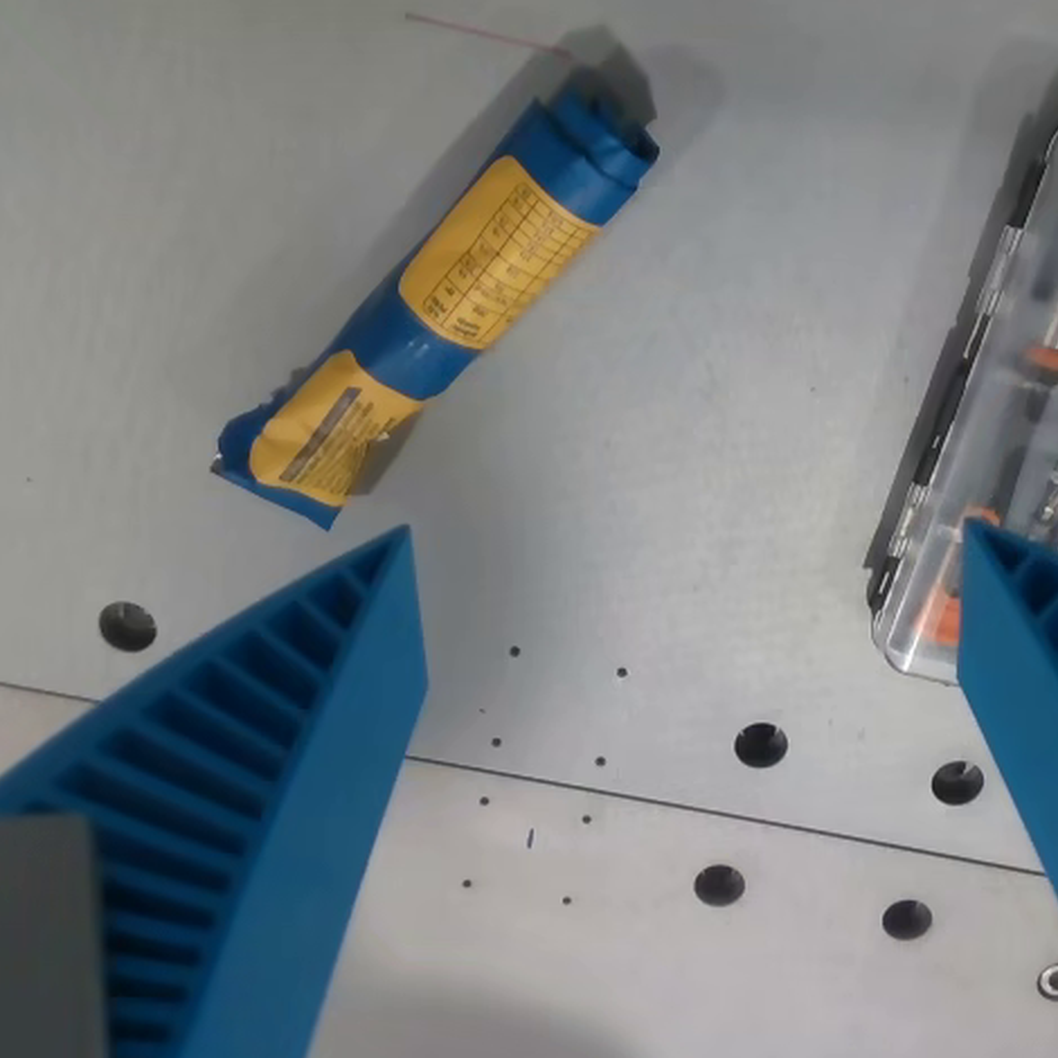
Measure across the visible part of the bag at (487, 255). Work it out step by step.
Actual size ~ 15.2 cm
Opposite edges: (261, 495), (629, 106)
Apparent size = sqrt((629 - 261)**2 + (495 - 106)**2) = 535 px
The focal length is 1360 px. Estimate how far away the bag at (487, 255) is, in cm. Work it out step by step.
Depth = focal length * actual size / apparent size = 1360 * 15.2 / 535 = 38.6 cm
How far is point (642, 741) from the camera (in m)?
0.472
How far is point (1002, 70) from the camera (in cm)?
37.4
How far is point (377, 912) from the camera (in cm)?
50.2
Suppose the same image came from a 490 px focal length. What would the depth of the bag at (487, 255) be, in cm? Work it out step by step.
Depth = focal length * actual size / apparent size = 490 * 15.2 / 535 = 13.9 cm
